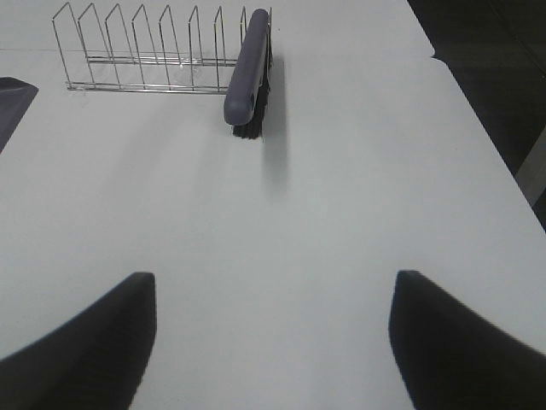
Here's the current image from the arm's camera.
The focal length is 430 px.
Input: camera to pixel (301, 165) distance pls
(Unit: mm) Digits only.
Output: 526
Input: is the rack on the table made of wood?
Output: No, the rack is made of thin metal wire.
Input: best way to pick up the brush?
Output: Grip it across the narrow width of the handle and keep the fingers off the bristles.
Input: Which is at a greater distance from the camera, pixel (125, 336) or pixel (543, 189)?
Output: pixel (543, 189)
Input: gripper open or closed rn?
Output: Open
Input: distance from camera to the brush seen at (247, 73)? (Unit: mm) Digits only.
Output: 445
